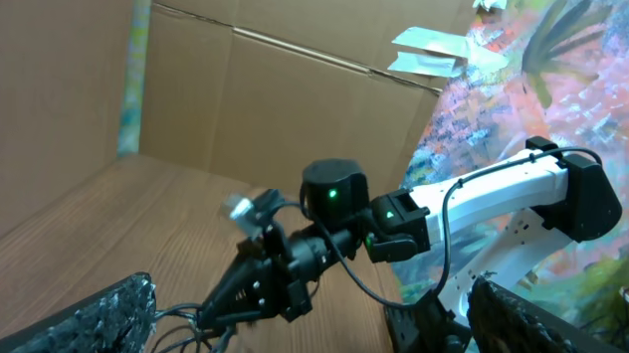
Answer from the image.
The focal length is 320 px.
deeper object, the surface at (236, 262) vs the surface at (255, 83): The surface at (255, 83)
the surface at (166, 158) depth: 39.3 inches
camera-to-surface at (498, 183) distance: 15.4 inches
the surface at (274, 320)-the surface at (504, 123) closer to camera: The surface at (274, 320)
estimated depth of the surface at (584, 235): 16.1 inches
